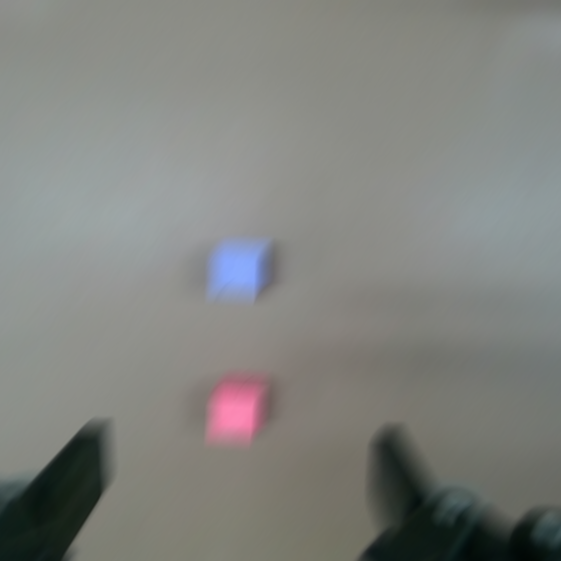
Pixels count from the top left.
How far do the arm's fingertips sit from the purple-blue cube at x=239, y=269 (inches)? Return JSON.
{"estimate_in": 16.1}
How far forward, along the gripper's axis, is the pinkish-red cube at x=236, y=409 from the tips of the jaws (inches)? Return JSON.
{"estimate_in": 16.1}
